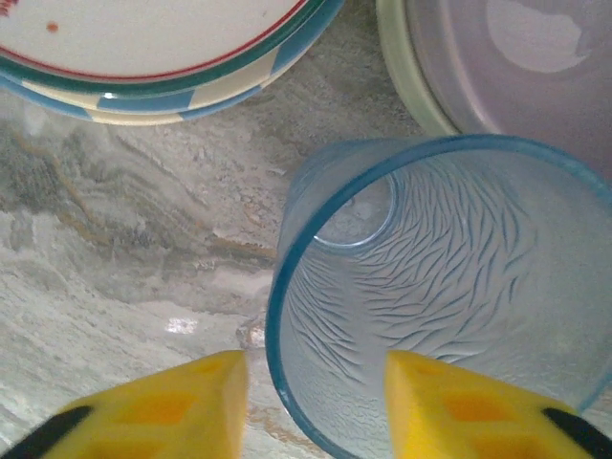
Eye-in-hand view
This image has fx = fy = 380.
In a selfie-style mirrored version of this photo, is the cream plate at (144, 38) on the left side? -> No.
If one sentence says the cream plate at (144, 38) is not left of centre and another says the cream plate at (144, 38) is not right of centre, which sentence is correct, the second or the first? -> The second.
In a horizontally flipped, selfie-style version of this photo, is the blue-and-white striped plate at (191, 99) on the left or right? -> Right.
